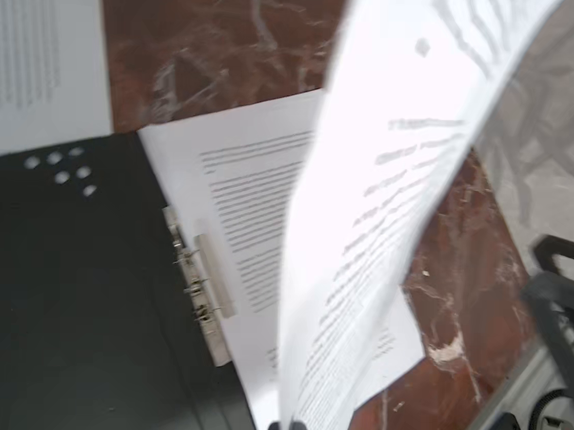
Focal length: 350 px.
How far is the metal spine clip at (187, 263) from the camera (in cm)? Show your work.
Real size ~ 13.5 cm
Endpoints: (165, 208), (228, 362)
Size in pixels = sqrt((228 - 165)**2 + (362 - 208)**2) = 166 px
Depth = focal length * real size / size in pixels = 350 * 13.5 / 166 = 28.5 cm
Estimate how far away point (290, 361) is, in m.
0.093
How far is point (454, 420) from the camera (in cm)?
41.6
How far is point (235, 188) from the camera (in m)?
0.327
